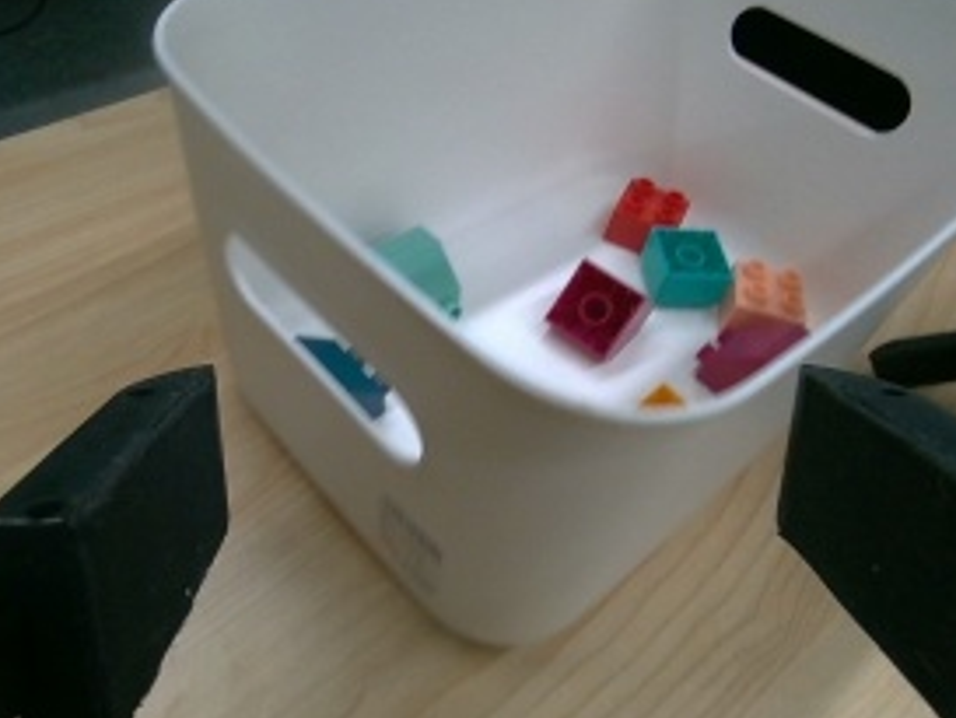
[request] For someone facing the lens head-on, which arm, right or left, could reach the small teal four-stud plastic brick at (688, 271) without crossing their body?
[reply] Left
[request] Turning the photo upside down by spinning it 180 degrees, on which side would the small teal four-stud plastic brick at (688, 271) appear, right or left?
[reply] Left
